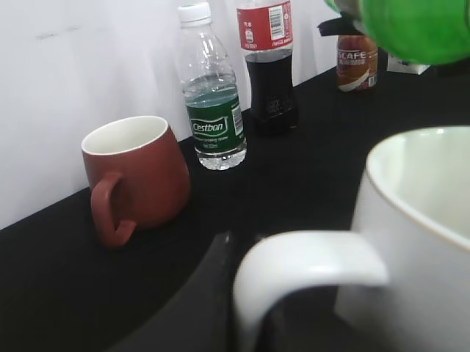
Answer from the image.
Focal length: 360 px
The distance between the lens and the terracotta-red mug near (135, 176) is 27.7 centimeters.
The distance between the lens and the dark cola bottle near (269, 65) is 38.5 centimeters.
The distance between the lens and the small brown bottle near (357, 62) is 47.2 centimeters.
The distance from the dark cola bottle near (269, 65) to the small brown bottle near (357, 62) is 15.3 centimeters.
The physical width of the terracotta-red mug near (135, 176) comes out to 8.1 centimeters.
